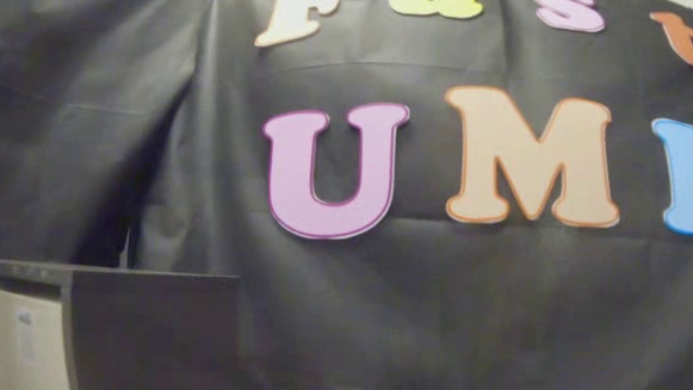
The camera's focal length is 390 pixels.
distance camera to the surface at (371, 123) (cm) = 73.1
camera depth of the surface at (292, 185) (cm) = 76.8
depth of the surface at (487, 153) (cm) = 65.3
